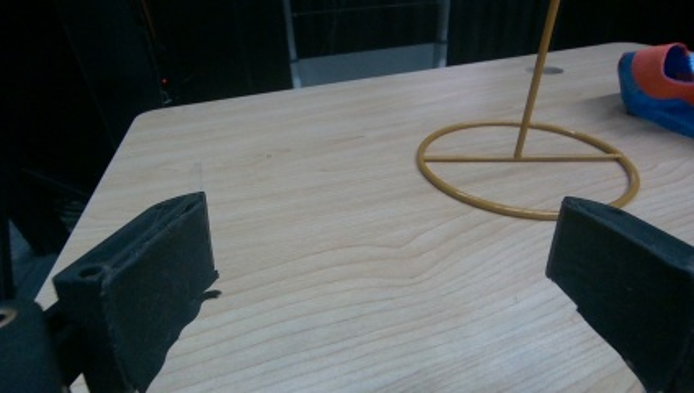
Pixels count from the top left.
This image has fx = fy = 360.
Depth estimate for point column 121, row 102, please. Measure in feet.

4.0 ft

What distance separates point column 518, row 87 from the camera, in feet?

1.5 ft

From the camera, how far is point column 202, row 72, in feet?

5.6 ft

What's the 3D distance point column 182, row 18 to point column 247, row 233, in feet?

5.7 ft

Let me know the depth of point column 684, row 146. Measure in feet.

1.0 ft

Say the depth of point column 247, row 233. Measure in feet.

0.8 ft

How much extra distance from the camera does point column 182, row 18 have compared with point column 64, row 221, in feet?

1.0 ft

